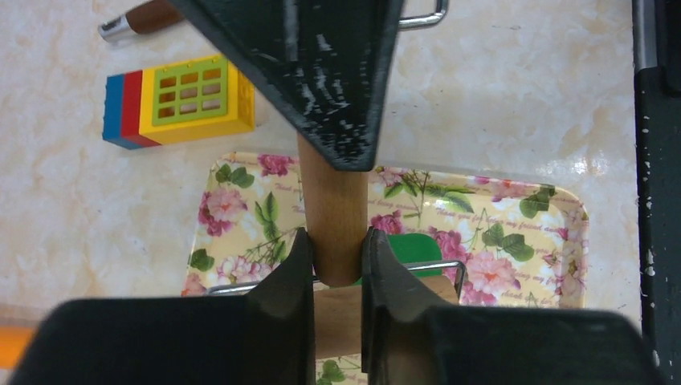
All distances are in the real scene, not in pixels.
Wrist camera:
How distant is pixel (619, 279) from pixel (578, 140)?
That's roughly 10.3 centimeters.

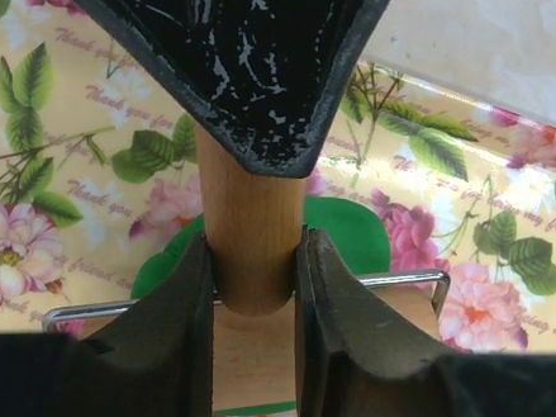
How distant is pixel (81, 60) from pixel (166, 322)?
That's roughly 14.5 centimeters.

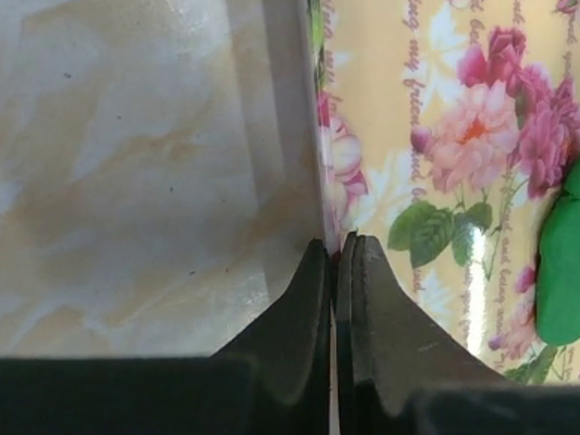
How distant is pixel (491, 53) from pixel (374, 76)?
That's roughly 3.7 centimeters.

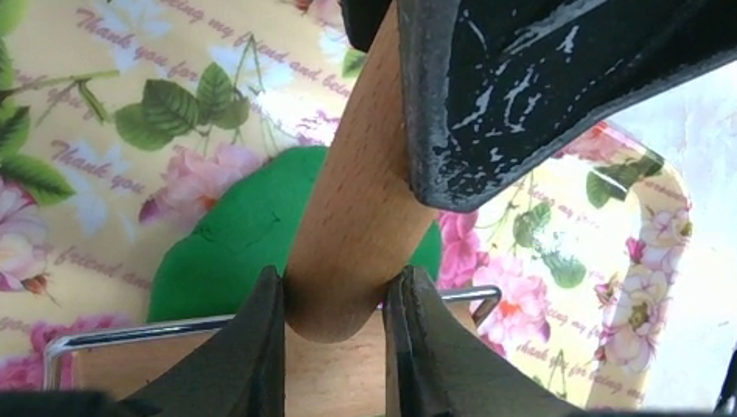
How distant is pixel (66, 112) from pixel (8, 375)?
That's roughly 7.0 centimeters.

